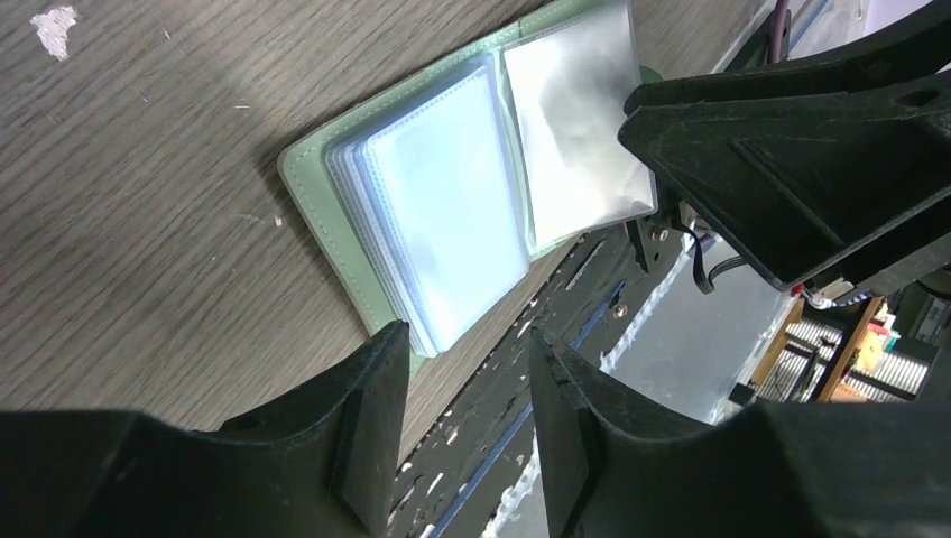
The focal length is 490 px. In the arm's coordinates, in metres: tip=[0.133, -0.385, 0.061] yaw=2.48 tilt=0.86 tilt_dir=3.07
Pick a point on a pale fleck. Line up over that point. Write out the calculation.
Pale fleck: at (51, 22)
Spot straight below the gripper: (403, 294)
Error right in the picture ≈ -0.073 m
Error up in the picture ≈ 0.084 m
Picture right, in the arm's axes = (cos(yaw), sin(yaw)) = (cos(2.48), sin(2.48)) = (-0.789, 0.614)
Picture up, in the arm's axes = (-sin(yaw), cos(yaw)) = (-0.614, -0.789)
Move = error right · picture right + error up · picture up = -0.073 · (-0.789, 0.614) + 0.084 · (-0.614, -0.789) = (0.006, -0.111) m
Target = tip + move = (0.133, -0.385) + (0.006, -0.111) = (0.139, -0.496) m
Length of the move = √(0.006² + (-0.111)²) = 0.111 m
Lined up before the move (within 0.02 m)? 0.111 ≥ 0.02, so no
